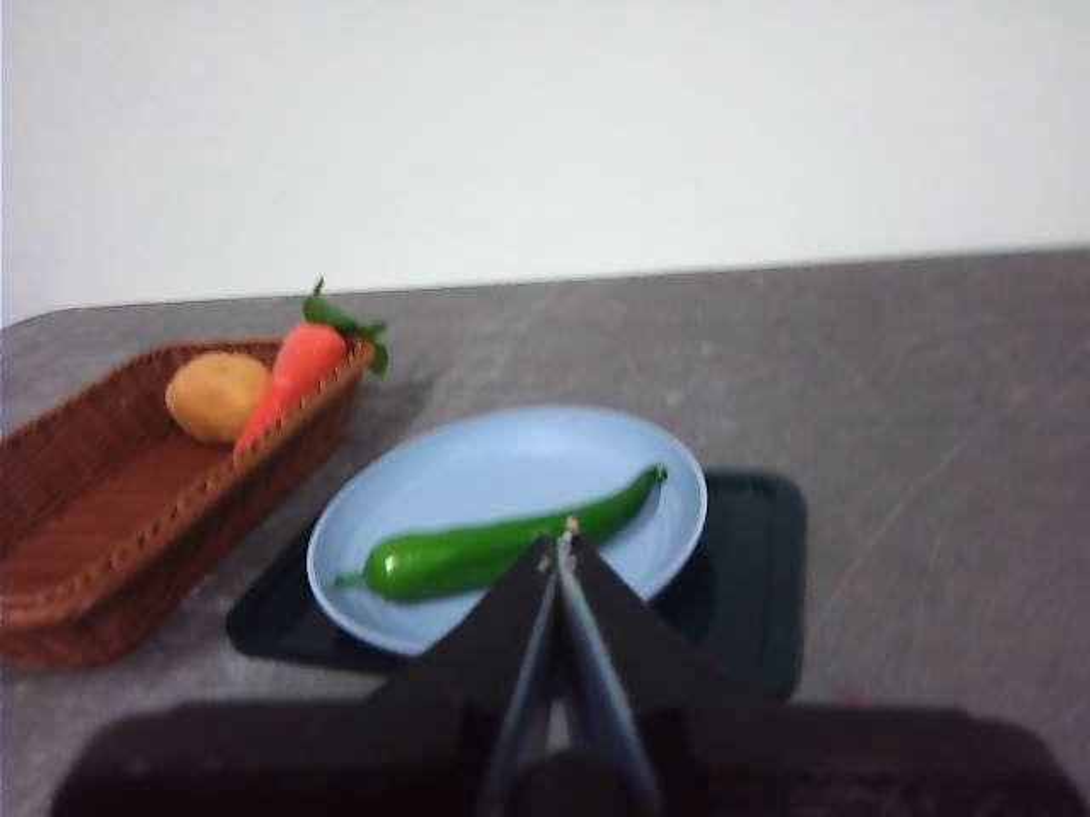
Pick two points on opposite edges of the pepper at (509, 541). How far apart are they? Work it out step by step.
Actual size ≈ 14.4 cm
Edge pixels: (359, 583), (643, 504)
Apparent size = √((643 - 359)² + (583 - 504)²) = 295 px
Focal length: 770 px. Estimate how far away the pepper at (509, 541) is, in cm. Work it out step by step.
Depth = focal length · actual size / apparent size = 770 · 14.4 / 295 = 37.6 cm
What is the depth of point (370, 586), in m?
0.357
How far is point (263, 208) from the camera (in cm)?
83.3
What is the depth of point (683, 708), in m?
0.061
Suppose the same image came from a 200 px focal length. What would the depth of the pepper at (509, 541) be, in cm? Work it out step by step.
Depth = focal length · actual size / apparent size = 200 · 14.4 / 295 = 9.8 cm
